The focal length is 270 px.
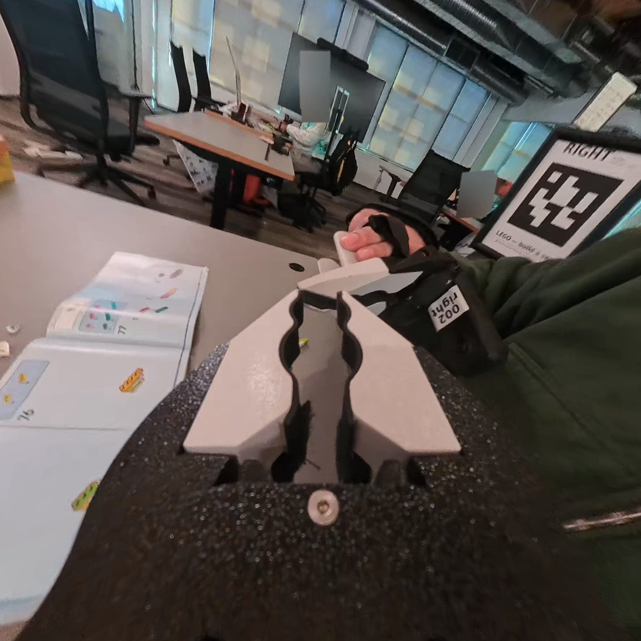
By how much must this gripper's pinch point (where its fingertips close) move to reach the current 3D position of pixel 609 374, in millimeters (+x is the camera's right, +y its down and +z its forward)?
(243, 60, 74)

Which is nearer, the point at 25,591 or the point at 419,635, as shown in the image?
the point at 419,635

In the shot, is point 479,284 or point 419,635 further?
point 479,284

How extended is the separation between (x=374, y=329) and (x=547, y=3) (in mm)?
5775

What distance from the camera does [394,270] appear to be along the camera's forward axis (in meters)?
0.191

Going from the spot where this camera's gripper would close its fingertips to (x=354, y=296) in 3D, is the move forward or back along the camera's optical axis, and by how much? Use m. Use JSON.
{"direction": "forward", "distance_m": 0.045}

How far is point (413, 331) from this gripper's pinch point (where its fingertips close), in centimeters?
17.7

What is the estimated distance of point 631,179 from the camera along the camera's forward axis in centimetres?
52.5

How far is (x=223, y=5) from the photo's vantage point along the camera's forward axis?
16.124 ft

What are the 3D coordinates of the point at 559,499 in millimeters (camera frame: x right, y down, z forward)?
(184, 138, 208)

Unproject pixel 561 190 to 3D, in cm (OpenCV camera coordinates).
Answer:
(55.4, -29.9, 61.9)

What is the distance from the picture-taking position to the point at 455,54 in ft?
15.499

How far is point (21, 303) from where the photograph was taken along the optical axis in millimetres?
278

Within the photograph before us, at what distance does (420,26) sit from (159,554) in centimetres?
699.0

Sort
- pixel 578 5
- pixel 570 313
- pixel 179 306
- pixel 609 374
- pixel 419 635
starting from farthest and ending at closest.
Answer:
1. pixel 578 5
2. pixel 179 306
3. pixel 570 313
4. pixel 609 374
5. pixel 419 635

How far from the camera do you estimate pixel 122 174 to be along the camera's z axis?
75.44 inches

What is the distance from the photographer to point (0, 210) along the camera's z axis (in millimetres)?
380

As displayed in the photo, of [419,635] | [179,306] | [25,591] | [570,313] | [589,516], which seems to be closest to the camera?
[419,635]

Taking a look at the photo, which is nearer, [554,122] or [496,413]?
[496,413]

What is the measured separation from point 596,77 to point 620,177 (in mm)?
5847

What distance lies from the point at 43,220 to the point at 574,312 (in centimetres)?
68.6

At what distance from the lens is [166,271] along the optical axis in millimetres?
404

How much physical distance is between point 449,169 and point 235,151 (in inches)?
73.71

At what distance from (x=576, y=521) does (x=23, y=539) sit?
0.363m

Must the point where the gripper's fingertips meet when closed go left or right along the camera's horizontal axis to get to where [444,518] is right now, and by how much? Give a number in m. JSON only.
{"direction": "right", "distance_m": 0.022}

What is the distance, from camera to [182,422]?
69mm

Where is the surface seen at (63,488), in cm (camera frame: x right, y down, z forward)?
(-17.2, 11.2, 18.0)
